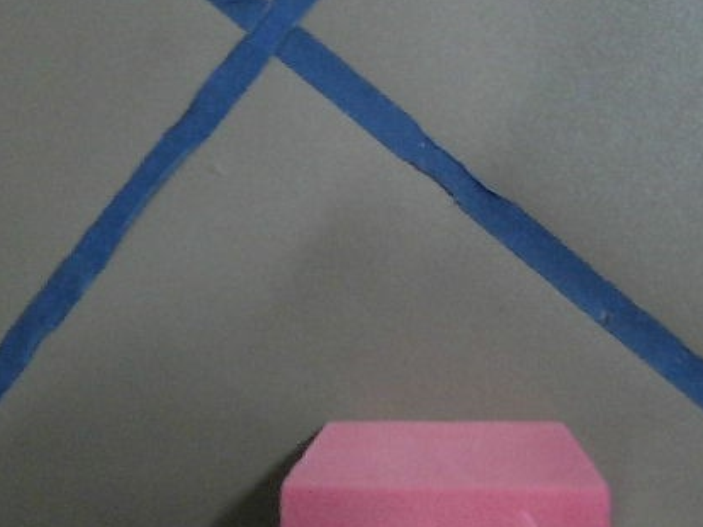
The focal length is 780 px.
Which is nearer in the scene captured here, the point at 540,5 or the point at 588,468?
the point at 588,468

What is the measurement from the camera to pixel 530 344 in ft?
0.653

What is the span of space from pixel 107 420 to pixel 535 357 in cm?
11.5

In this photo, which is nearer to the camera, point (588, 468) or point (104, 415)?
point (588, 468)

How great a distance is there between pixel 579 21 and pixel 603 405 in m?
0.097

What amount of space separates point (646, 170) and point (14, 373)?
6.85 inches

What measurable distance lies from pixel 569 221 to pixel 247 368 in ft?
0.302

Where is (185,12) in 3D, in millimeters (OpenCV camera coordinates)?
(-42, -64, 209)

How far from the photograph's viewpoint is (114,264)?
0.212 metres

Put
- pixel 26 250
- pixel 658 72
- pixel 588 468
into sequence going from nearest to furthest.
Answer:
pixel 588 468, pixel 658 72, pixel 26 250

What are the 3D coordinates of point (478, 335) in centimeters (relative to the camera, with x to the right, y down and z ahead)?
(3.3, 1.9, 20.1)

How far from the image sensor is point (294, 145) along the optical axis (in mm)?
206

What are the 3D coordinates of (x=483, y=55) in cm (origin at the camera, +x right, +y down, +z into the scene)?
(3.3, -5.2, 20.0)

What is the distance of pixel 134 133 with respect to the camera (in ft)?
0.692

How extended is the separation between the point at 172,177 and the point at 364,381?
0.239 feet

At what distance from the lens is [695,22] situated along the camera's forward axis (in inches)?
7.60

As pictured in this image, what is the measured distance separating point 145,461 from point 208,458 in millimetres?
17

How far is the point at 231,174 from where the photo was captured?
0.208m

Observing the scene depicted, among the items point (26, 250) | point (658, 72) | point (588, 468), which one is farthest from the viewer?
point (26, 250)

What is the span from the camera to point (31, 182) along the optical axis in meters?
0.215

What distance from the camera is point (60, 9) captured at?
213 millimetres

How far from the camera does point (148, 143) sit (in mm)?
211
